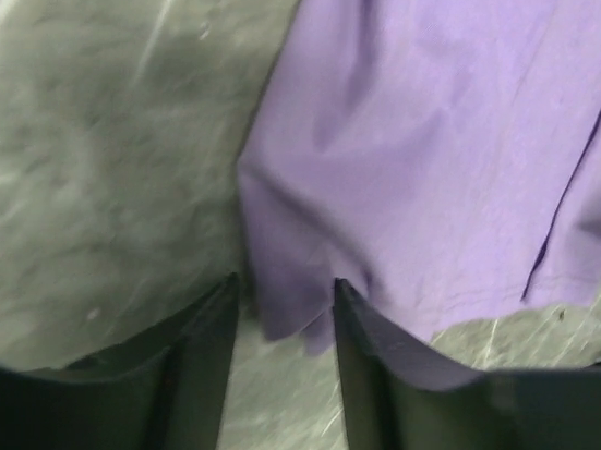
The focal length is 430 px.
1. Out of point (303, 412) and point (11, 264), which one is the farther away?
point (303, 412)
2. Out of point (304, 57) and point (250, 303), which one is the farther away?
point (250, 303)
3. Out of point (517, 11) and point (261, 154), which one is the farther away?
point (517, 11)
4. Could you work out the distance between point (250, 303) and point (253, 168) in mm? No need to be exact.
53 mm
5. Distance from point (261, 154) to point (303, 412) in mm? No need to be exact.
130 mm
6. Estimate the distance from the camera to point (253, 168). Measure in mm. No need to be exact.
133 mm
7. So how far is point (11, 264) from point (517, 11) in mm? No need to be exact.
195 mm
